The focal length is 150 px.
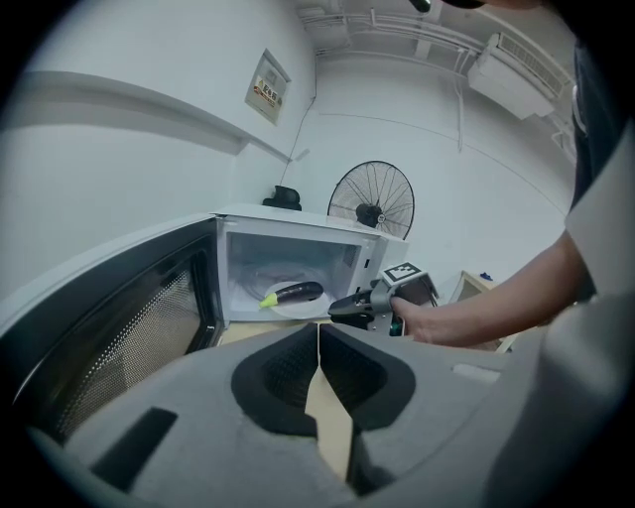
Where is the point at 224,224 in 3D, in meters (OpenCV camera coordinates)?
(-0.154, -0.046, 0.228)

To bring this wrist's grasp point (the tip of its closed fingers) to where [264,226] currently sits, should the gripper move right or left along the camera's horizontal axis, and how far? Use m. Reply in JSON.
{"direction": "left", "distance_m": 0.099}

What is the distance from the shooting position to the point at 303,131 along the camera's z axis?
143.1 centimetres

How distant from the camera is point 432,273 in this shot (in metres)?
1.463

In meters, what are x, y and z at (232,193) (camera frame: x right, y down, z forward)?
(-0.676, -0.469, 1.080)

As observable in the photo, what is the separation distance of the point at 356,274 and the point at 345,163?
1.510 meters

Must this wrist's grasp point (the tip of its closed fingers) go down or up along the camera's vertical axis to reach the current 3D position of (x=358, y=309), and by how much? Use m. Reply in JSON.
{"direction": "down", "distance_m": 0.046}

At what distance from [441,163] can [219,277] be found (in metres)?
2.012

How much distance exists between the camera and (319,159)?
59.91 inches

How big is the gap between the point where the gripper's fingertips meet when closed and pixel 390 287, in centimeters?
14.6

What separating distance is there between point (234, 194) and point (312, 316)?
1.153 metres

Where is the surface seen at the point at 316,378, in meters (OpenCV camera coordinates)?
(-0.001, 0.243, 0.237)

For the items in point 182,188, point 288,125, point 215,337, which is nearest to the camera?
point 215,337

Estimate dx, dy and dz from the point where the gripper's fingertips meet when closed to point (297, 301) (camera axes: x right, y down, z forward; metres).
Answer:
(-0.056, 0.071, 0.255)

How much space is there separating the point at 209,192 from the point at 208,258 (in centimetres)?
101.1

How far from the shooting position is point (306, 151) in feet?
5.027

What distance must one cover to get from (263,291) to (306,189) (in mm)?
1502

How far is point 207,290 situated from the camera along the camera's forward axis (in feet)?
0.695

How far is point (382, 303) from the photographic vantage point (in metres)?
0.202

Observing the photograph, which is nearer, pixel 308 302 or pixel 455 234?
pixel 308 302

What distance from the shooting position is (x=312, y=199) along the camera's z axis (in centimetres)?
165.3

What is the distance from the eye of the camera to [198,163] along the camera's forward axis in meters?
0.734

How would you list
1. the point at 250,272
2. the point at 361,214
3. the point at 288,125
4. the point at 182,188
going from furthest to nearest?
the point at 288,125 → the point at 361,214 → the point at 182,188 → the point at 250,272

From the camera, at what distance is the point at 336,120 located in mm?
1358

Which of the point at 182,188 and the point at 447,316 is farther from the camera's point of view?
the point at 182,188

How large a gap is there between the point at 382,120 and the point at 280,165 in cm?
121.5

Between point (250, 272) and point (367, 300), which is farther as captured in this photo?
point (250, 272)
